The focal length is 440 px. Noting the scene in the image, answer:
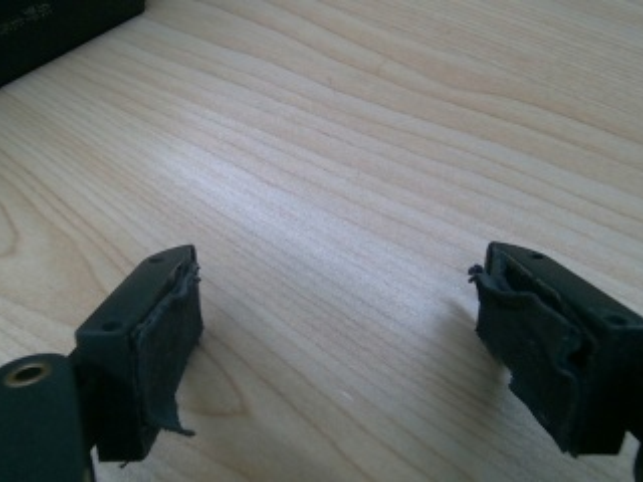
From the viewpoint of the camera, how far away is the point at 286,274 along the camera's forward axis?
4.46 inches

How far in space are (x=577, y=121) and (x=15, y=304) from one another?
0.567 feet

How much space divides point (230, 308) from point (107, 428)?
0.048 metres

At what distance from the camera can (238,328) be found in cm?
10.5

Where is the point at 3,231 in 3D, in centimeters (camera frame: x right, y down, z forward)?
(-8.8, -0.2, 11.6)

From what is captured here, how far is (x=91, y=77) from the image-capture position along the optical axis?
0.147m

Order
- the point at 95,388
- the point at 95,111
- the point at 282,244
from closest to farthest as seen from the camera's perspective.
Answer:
the point at 95,388 < the point at 282,244 < the point at 95,111

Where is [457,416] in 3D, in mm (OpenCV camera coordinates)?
(30, 39, 97)

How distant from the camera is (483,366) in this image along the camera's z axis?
0.339 ft

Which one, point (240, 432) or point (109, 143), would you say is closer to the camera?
point (240, 432)

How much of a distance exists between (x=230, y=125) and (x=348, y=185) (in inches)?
1.72

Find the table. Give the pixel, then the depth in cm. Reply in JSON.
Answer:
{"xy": [362, 131], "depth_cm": 13.9}

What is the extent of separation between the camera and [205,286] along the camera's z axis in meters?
0.111

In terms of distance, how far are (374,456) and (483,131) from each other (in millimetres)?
102

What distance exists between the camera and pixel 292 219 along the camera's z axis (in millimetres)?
121

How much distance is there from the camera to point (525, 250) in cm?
8.5

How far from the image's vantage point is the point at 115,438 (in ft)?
0.205

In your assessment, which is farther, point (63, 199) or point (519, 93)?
point (519, 93)
